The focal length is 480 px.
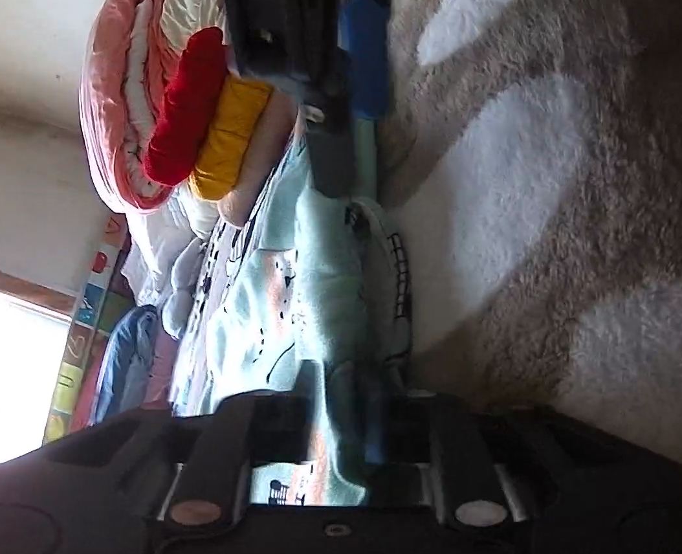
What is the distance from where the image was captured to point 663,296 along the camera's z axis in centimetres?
7.8

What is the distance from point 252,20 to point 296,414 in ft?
0.285

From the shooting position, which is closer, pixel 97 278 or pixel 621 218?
pixel 621 218

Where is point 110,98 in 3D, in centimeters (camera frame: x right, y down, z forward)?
(-50.3, -38.7, 91.3)

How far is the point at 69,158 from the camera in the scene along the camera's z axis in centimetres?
183.4

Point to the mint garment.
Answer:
[272,310]

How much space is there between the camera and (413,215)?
0.585ft

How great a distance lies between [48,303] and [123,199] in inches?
39.11

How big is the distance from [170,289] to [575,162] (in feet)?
4.437

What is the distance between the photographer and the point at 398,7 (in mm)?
266

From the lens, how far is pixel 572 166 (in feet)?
0.348

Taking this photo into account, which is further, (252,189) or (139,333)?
(139,333)

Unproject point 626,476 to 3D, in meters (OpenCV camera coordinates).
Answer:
(0.046, 0.033, 0.063)

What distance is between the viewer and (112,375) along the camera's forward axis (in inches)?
50.25

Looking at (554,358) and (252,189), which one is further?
(252,189)

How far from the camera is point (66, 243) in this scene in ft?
5.681

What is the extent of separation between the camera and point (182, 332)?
1135mm

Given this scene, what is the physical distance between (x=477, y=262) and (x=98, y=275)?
1867 millimetres
